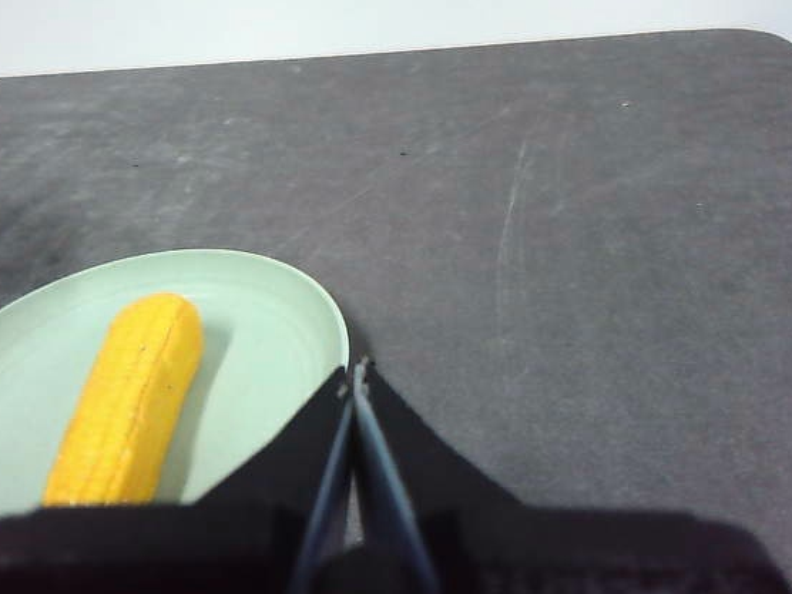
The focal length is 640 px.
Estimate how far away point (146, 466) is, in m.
0.24
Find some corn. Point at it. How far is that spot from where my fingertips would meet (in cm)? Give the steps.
Where the fingertips would meet: pixel (354, 381), depth: about 13.4 cm
Corn: pixel (113, 447), depth: about 23.5 cm
Ahead = object depth - fingertip depth = 23.5 - 13.4 = 10.1 cm
Right of the fingertips: about -8.8 cm
Down from the fingertips: about 4.4 cm
Total distance = sqrt(ahead^2 + right^2 + down^2) = sqrt(10.1^2 + (-8.8)^2 + 4.4^2) = 14.1 cm
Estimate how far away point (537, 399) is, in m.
0.28
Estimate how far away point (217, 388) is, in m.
0.31
